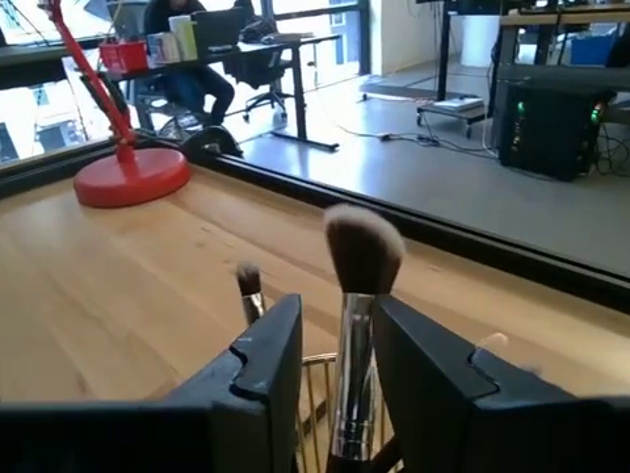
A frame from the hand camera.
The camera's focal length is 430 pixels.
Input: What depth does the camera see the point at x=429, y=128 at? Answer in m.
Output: 3.49
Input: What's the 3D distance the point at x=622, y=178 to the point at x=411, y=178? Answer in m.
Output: 1.16
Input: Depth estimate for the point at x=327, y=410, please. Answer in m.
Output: 0.24
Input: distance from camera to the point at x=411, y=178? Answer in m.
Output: 2.64
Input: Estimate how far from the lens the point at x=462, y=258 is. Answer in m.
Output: 0.37
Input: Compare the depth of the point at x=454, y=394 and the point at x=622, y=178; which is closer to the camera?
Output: point at x=454, y=394
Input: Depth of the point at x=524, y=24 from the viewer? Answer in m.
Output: 2.62
